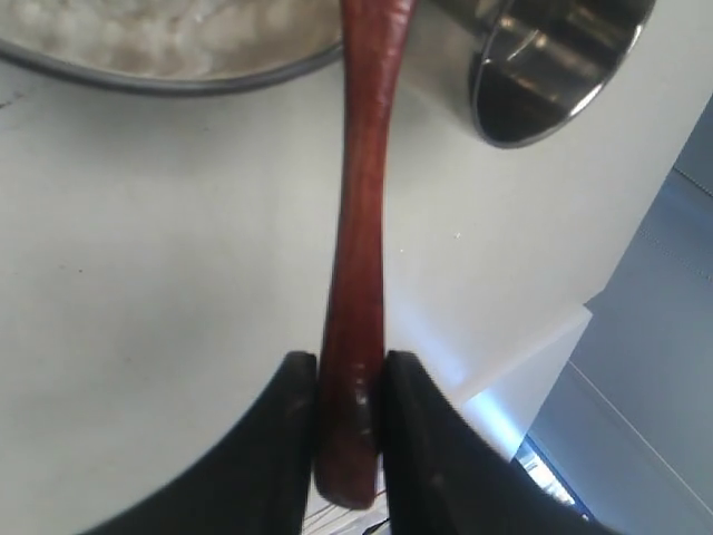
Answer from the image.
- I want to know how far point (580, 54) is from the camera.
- The camera is 6.6 inches from point (580, 54).
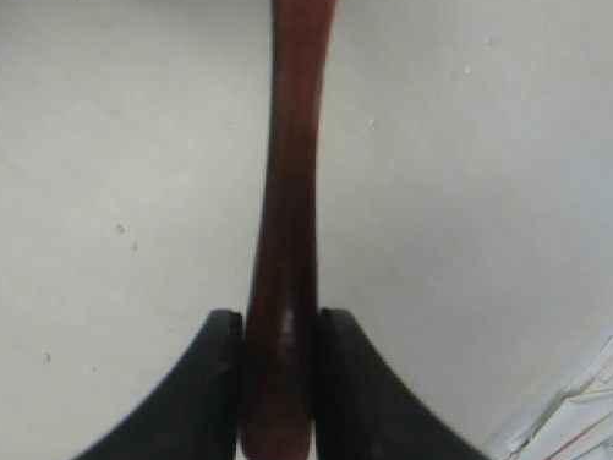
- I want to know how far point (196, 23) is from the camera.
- The camera is 7.5 inches from point (196, 23).
